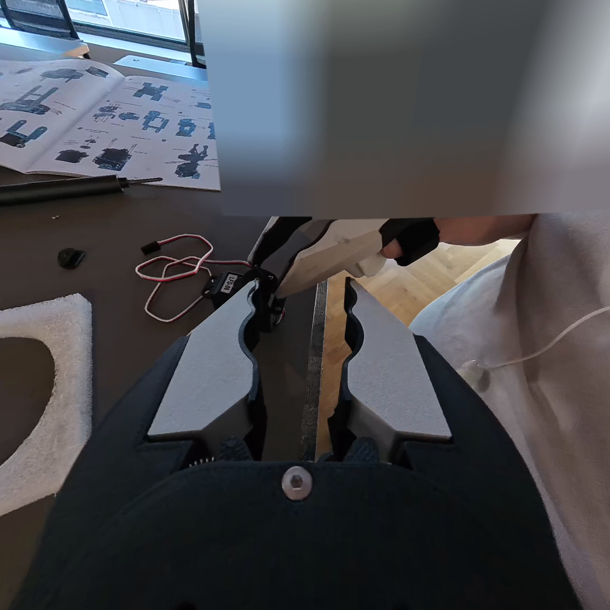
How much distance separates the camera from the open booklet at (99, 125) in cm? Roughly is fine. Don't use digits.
thirty-two centimetres
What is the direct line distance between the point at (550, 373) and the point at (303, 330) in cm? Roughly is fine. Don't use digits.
fifteen centimetres
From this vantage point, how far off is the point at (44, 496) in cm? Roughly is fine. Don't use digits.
thirteen centimetres
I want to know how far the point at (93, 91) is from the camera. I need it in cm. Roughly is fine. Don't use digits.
thirty-six centimetres
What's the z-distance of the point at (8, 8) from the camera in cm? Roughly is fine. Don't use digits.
one hundred seventy-two centimetres
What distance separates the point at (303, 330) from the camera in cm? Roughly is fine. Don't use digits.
twenty centimetres
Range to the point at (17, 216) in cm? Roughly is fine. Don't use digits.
twenty-three centimetres
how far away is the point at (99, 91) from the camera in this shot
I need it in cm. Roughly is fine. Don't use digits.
thirty-seven centimetres
